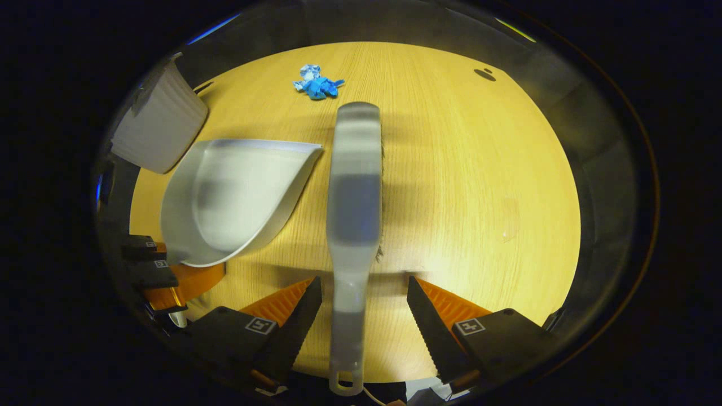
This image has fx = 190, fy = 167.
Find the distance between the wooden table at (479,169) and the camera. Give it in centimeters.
15.6

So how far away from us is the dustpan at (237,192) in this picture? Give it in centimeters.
15.5

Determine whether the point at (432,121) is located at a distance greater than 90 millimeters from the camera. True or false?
True.

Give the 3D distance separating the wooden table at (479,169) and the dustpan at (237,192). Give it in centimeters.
25.5

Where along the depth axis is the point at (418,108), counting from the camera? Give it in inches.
6.7

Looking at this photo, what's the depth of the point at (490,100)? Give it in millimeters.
174

